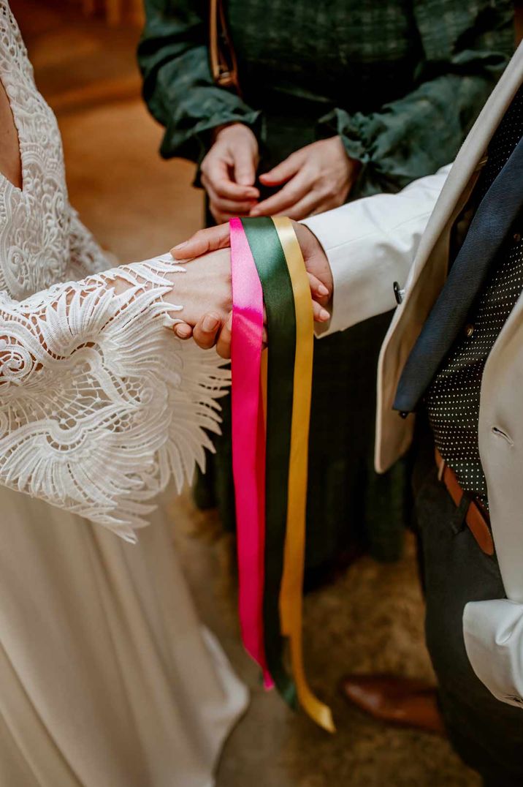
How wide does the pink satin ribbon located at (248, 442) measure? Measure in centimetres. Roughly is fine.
3 centimetres
